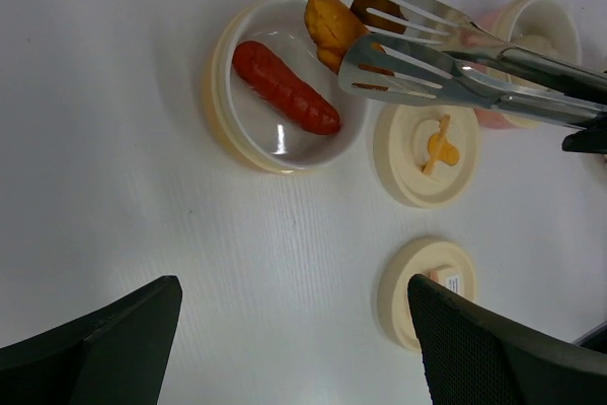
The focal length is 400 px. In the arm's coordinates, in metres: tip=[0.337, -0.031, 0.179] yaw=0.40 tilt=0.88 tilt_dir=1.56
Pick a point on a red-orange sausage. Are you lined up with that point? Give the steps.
Red-orange sausage: pixel (258, 66)
Spot straight below the gripper: (199, 243)
Gap right in the image ≈ 0.028 m
Gap up in the image ≈ 0.114 m
Image right, in the arm's axes = (cos(yaw), sin(yaw)) = (cos(0.40), sin(0.40)) = (0.921, 0.389)
Image up, in the arm's axes = (-sin(yaw), cos(yaw)) = (-0.389, 0.921)
Move = gap right · image right + gap up · image up = 0.028 · (0.921, 0.389) + 0.114 · (-0.389, 0.921) = (-0.019, 0.116) m
Goal = tip + move = (0.337, -0.031) + (-0.019, 0.116) = (0.318, 0.085) m
Length of the move = √((-0.019)² + 0.116²) = 0.118 m
Lined up (within 0.02 m)? 0.118 ≥ 0.02, so no
